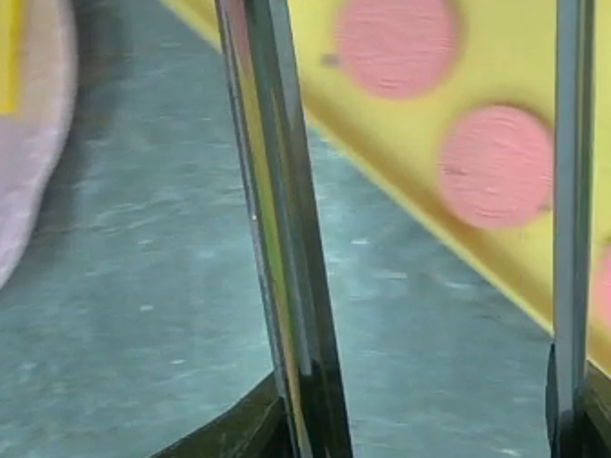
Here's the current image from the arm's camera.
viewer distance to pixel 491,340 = 29.3 centimeters
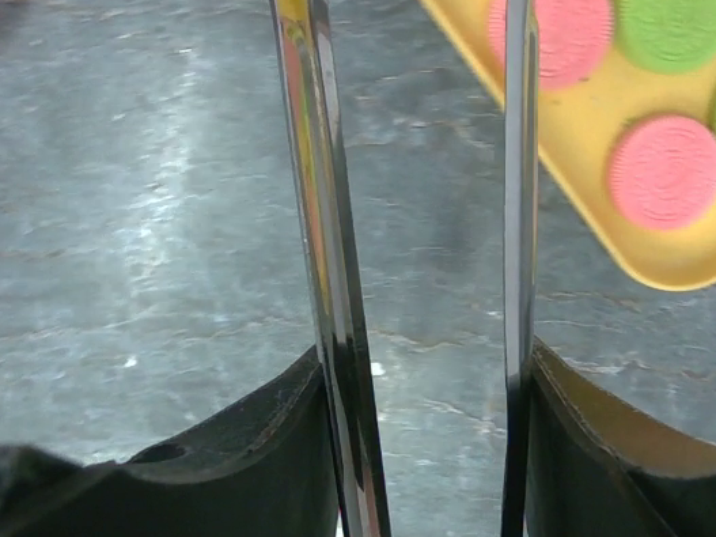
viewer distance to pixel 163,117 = 22.2 centimeters
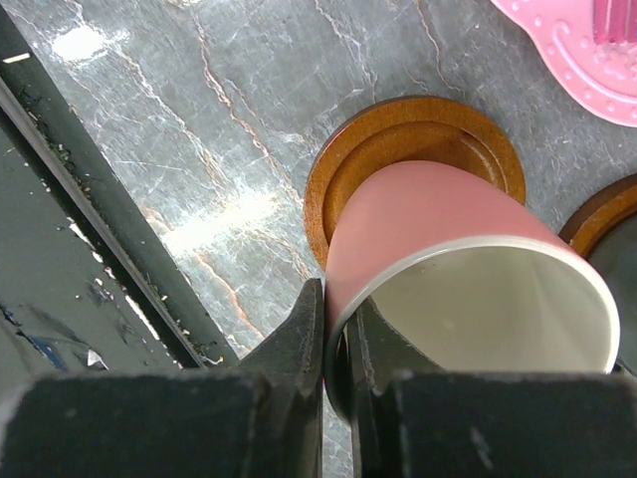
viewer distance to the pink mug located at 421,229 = 10.7 centimeters
